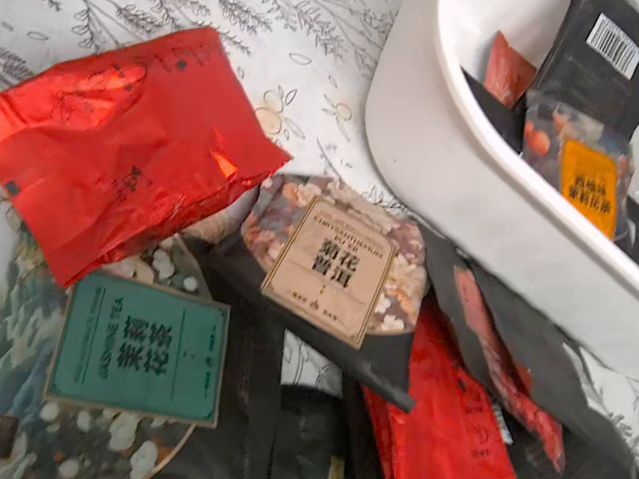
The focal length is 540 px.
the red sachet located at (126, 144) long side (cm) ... 8.1
